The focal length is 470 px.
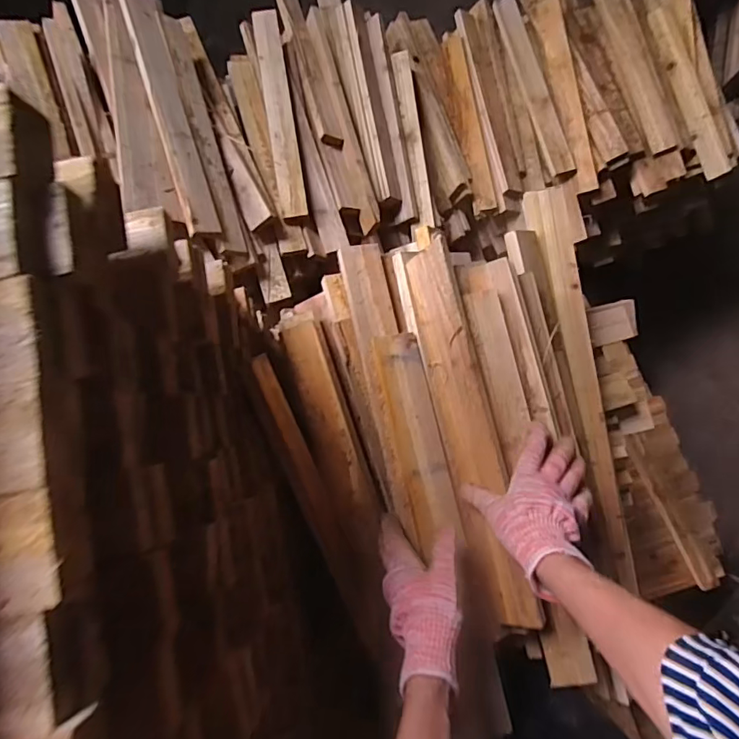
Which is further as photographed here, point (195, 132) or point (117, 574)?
point (195, 132)

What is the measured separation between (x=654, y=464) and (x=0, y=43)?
187.7cm

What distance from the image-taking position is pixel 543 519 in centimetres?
47.0

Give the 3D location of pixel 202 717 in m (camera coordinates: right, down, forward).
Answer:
(-0.109, 0.226, 0.304)

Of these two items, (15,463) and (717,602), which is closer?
(15,463)

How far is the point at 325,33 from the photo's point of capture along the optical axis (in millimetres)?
1125

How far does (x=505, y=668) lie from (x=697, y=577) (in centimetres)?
115.9

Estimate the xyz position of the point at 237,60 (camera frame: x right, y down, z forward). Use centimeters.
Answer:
(-29.6, -69.1, 106.5)

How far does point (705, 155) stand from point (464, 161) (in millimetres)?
672

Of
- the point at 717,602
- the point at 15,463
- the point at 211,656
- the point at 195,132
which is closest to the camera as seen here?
the point at 15,463

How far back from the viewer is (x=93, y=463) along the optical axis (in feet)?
0.844

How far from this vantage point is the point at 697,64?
4.251ft

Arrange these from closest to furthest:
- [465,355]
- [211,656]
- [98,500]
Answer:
[98,500], [211,656], [465,355]

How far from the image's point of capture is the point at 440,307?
572 millimetres

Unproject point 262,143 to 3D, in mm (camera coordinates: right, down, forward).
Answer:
(-228, -480, 1013)

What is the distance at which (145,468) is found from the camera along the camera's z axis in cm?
30.4

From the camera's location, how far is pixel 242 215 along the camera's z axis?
919mm

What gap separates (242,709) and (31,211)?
0.361m

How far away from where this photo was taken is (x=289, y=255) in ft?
3.194

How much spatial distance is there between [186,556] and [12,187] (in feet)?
0.807

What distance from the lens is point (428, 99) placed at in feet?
3.783

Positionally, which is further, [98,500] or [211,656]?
[211,656]

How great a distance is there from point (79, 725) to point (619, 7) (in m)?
1.752
